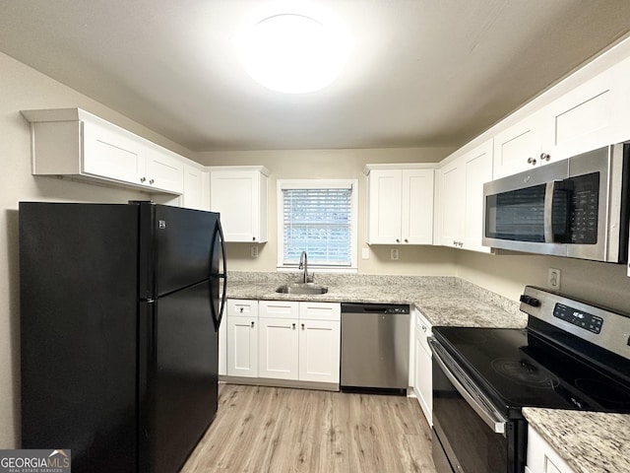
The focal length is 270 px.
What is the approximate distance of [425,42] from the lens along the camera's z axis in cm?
135

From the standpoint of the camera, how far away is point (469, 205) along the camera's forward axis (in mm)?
2076

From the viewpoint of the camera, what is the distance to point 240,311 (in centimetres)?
257

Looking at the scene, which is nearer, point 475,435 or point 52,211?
point 475,435

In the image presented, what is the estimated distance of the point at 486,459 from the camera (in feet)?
3.45

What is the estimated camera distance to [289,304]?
2.53 meters

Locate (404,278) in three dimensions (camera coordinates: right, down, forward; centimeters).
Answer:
(99, 47, 304)

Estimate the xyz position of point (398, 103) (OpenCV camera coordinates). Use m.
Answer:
(0.61, -0.97, 2.00)

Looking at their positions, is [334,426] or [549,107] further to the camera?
[334,426]

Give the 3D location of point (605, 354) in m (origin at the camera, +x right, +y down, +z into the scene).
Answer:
(1.23, 0.50, 1.16)

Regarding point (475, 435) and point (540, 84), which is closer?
point (475, 435)

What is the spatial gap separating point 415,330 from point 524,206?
1.43 meters

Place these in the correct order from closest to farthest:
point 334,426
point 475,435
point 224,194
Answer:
point 475,435, point 334,426, point 224,194

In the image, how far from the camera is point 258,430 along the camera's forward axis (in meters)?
2.04

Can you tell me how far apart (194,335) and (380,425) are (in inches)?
61.0

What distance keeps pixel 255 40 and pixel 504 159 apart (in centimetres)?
151

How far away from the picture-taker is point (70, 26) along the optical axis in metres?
1.26

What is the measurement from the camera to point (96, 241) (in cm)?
136

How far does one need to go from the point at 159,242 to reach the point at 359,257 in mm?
2183

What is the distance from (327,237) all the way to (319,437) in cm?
191

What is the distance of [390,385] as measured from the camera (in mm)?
2441

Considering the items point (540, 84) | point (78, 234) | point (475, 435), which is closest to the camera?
point (475, 435)

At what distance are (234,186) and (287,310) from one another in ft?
4.64
